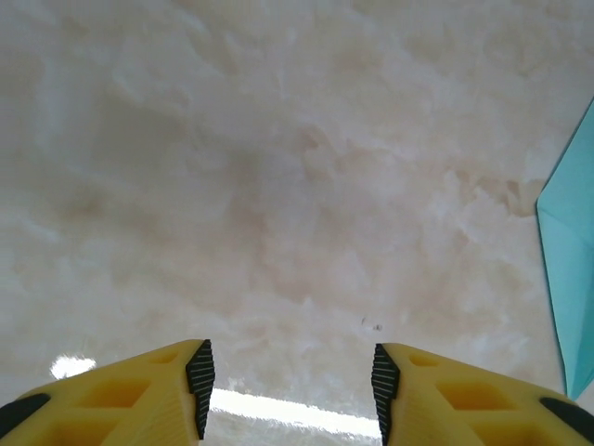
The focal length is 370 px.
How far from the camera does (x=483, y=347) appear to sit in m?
0.222

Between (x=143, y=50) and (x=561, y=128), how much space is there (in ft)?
0.822

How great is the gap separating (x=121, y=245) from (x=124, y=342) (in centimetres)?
4.7

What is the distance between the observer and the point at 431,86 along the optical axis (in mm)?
209

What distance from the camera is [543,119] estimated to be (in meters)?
0.227

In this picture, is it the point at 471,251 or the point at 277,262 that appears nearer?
the point at 277,262

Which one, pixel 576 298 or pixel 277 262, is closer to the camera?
pixel 277 262

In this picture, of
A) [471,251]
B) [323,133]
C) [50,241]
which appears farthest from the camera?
[471,251]

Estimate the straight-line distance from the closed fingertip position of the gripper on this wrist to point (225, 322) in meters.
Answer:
0.100

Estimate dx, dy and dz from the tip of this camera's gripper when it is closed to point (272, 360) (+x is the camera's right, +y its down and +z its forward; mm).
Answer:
(-11, 37, 99)

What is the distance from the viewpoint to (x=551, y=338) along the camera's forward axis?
233mm

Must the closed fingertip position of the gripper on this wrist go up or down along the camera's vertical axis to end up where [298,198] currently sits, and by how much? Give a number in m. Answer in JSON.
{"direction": "up", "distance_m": 0.049}

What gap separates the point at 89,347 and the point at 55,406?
12.8cm

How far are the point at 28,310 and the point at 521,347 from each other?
0.905 feet

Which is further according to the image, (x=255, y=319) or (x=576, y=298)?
(x=576, y=298)

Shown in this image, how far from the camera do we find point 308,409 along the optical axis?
0.198m

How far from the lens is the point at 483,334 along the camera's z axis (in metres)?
0.221

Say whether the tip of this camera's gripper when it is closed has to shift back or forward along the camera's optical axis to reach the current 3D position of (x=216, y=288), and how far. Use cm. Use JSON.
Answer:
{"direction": "forward", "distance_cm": 9.1}

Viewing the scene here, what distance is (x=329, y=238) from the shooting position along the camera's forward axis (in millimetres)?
198

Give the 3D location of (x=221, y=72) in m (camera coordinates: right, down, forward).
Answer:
(-0.035, -0.077, 0.183)

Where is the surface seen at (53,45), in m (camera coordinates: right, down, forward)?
(-0.109, -0.083, 0.166)

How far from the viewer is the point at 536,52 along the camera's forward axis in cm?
22.4

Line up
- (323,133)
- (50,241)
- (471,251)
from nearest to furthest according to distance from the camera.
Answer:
1. (50,241)
2. (323,133)
3. (471,251)

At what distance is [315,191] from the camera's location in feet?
0.641

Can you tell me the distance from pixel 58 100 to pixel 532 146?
0.265m

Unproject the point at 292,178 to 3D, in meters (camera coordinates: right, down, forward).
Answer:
(0.001, -0.025, 0.192)
